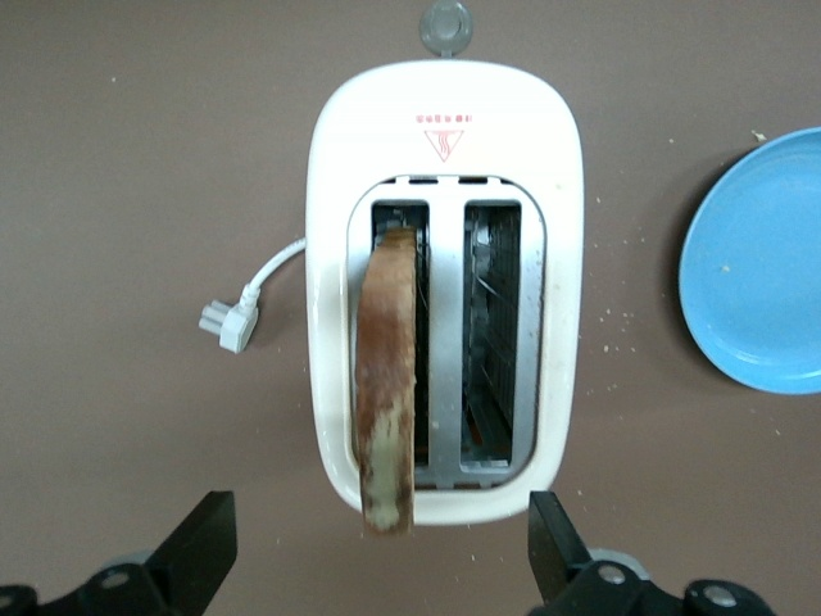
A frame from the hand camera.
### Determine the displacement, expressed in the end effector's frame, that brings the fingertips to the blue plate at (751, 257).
right by 26.7 cm; up by 8.6 cm; forward by 22.2 cm

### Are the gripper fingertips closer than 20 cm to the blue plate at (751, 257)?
no

